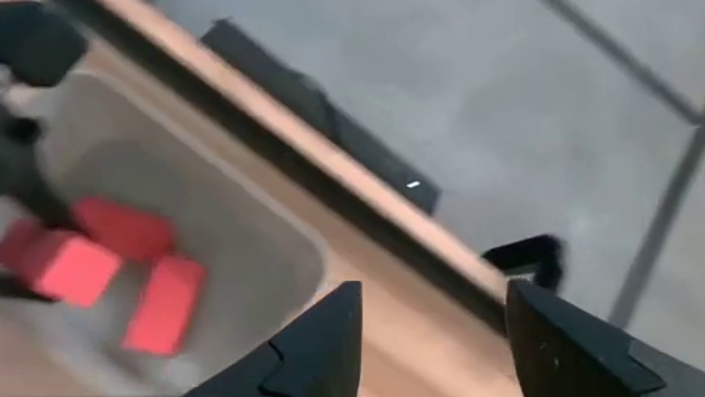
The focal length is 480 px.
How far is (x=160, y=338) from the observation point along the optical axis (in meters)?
0.307

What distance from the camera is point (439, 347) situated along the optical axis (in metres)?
0.371

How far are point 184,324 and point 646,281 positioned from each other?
1.532 m

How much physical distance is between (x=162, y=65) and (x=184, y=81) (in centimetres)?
2.1

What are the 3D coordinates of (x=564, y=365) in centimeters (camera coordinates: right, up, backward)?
(3.4, -2.7, -7.3)

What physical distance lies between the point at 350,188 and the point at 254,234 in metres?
0.080

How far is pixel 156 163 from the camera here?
359mm

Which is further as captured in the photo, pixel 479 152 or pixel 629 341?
pixel 479 152

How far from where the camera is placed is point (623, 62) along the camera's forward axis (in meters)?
1.636

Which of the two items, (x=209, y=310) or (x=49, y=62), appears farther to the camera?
(x=209, y=310)

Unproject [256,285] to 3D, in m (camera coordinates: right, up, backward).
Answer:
(-0.070, -0.064, -0.354)

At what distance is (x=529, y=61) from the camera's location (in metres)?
1.546

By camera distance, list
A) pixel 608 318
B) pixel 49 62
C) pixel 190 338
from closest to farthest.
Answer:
1. pixel 49 62
2. pixel 190 338
3. pixel 608 318

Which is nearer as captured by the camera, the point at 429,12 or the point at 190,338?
the point at 190,338

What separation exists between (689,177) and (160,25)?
5.860ft

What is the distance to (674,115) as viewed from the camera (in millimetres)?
1627

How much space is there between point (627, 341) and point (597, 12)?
1939 millimetres

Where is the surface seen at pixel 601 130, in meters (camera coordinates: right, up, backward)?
(0.838, 0.231, -1.536)

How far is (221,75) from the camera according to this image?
15.03 inches

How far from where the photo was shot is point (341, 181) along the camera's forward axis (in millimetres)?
375

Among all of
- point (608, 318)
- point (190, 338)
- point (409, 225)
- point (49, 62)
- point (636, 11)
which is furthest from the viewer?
point (636, 11)

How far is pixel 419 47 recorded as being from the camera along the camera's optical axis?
57.94 inches

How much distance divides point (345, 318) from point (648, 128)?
184.3cm
